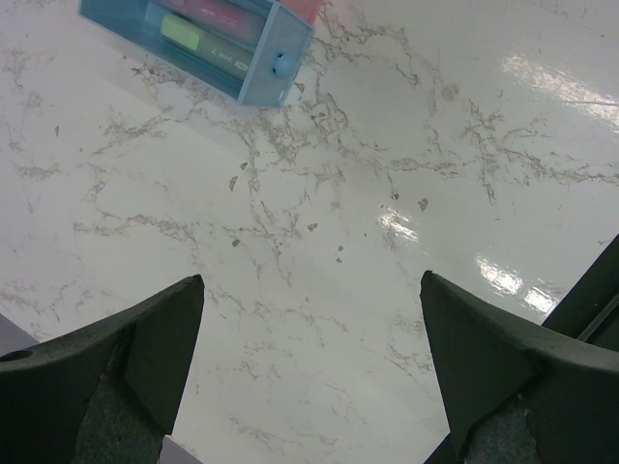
From the lens, the end bin at 261,77 is about 0.287m away.
The spot at 484,226 is at a depth of 0.320m.
The estimated depth of the spot at 319,220 from the camera is 0.361m.
The spot at 92,191 lies at roughly 0.433m from the camera.
The camera is separated from the spot at 500,278 by 0.325m.
The camera is separated from the spot at 467,71 by 0.298m.
